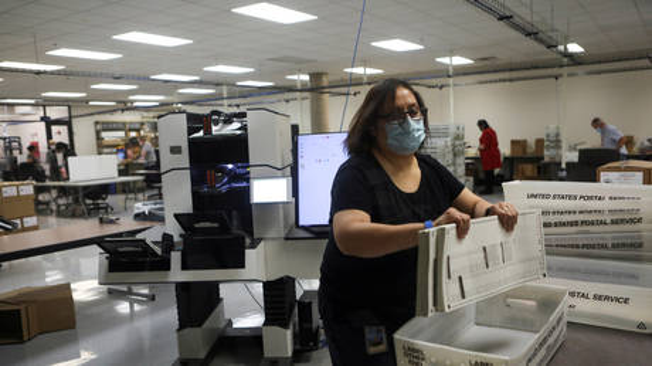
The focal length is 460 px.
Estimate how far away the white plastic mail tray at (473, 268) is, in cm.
100.0
